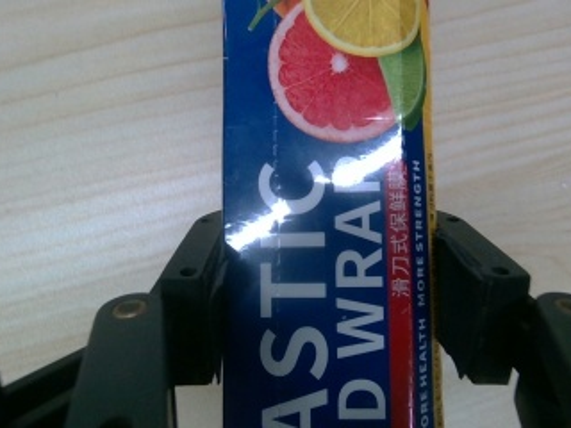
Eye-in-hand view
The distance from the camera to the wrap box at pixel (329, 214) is 3.3 in.
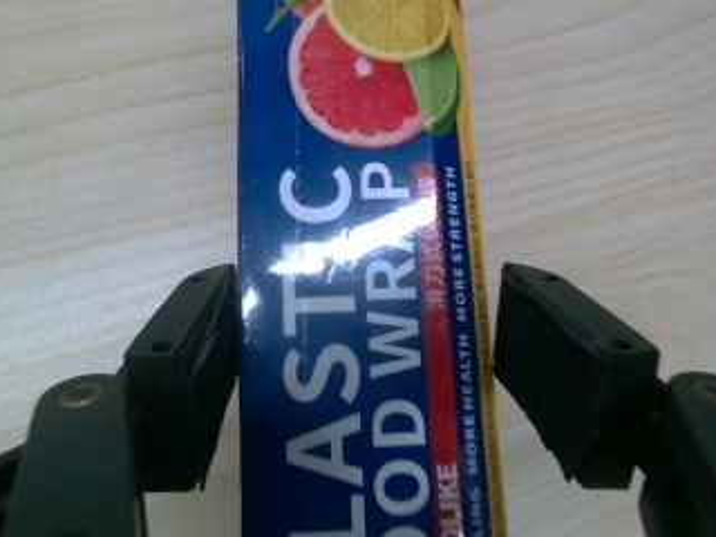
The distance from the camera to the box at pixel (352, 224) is 3.7 in.
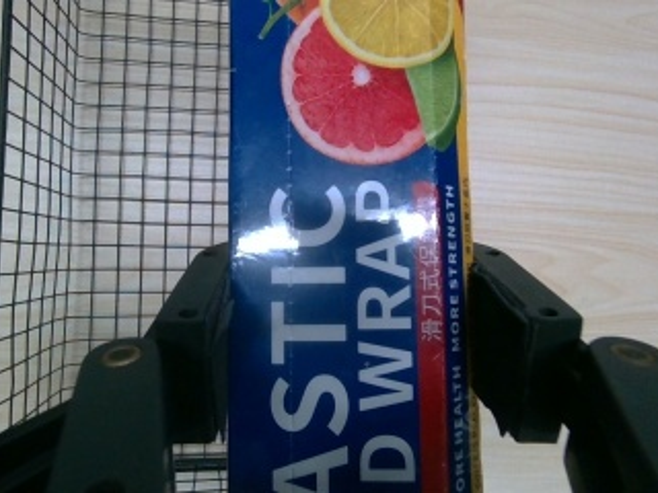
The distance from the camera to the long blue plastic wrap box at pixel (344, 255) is 3.3 in.
